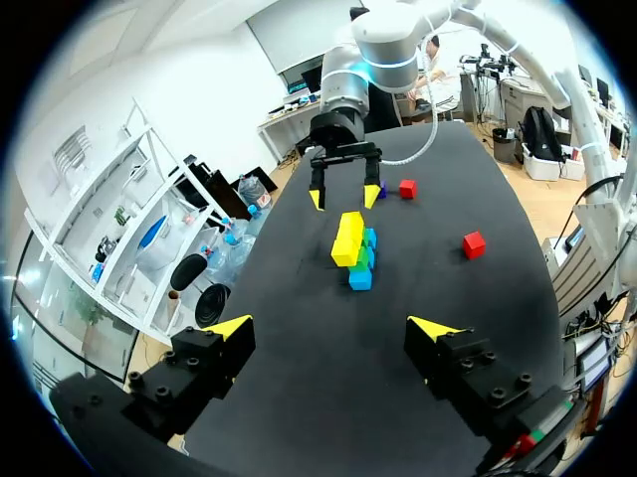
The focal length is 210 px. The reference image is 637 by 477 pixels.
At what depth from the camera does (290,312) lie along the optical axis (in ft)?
1.23

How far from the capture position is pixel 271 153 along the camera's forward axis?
283.4 cm

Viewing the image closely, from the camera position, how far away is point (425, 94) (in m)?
1.42

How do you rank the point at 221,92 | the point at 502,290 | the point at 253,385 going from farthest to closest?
the point at 221,92, the point at 253,385, the point at 502,290

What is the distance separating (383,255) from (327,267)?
0.366 ft

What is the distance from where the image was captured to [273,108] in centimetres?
271.2

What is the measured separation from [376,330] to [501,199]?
15.07 inches

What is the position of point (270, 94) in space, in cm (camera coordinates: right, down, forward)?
(-91.2, -232.8, 259.6)

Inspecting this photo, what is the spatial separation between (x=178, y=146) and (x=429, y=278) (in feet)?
7.92

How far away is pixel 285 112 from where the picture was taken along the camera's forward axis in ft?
7.90

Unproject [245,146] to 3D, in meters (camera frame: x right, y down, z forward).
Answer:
(-1.096, -1.276, 2.405)

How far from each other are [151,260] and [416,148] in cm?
169.2

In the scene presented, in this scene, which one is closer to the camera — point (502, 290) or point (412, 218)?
point (502, 290)

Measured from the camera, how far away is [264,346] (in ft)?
1.14

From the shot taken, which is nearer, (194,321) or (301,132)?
(194,321)

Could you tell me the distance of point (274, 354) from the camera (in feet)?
1.08

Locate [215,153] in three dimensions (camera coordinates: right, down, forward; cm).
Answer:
(-132.1, -105.0, 203.7)

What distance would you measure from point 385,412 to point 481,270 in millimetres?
262

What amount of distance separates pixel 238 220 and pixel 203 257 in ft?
1.69

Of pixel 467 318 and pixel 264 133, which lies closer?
pixel 467 318

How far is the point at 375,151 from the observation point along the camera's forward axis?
0.32 m

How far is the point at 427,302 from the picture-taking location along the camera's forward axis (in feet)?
0.94

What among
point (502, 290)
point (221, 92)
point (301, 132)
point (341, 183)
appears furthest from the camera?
point (301, 132)
